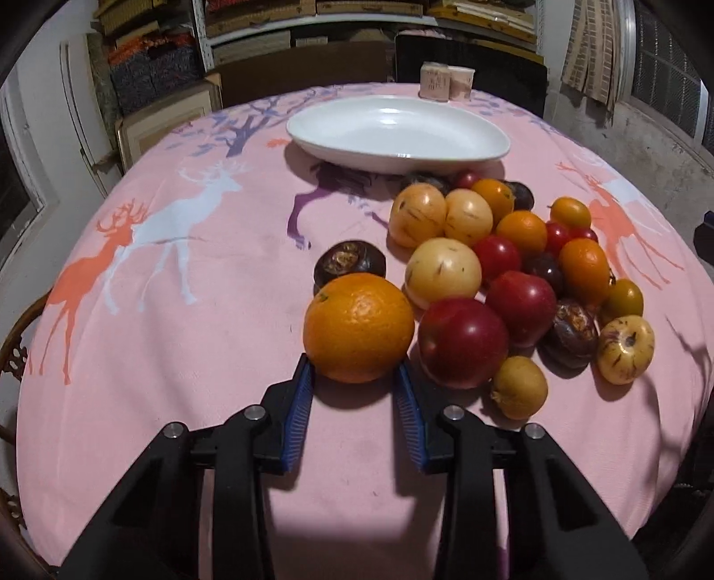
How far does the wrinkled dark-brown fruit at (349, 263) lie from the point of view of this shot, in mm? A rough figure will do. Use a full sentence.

Looking through the camera, the wrinkled dark-brown fruit at (349, 263) is about 142 millimeters away.

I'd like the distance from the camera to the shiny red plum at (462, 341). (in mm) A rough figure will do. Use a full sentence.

From the lens, the shiny red plum at (462, 341) is about 98 millimeters away.

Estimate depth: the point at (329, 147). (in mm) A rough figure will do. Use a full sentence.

By my estimate, the point at (329, 147) is 201 millimeters from the camera.

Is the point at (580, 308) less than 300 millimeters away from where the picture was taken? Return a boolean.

true

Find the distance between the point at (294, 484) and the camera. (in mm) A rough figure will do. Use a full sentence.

The point at (294, 484) appears at a camera distance of 91 millimeters.

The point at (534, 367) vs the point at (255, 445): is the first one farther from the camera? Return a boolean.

true

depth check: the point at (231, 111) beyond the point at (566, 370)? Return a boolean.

true

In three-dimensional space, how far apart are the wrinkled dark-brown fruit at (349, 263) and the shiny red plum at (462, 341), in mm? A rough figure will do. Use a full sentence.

The wrinkled dark-brown fruit at (349, 263) and the shiny red plum at (462, 341) sit about 71 millimeters from each other.

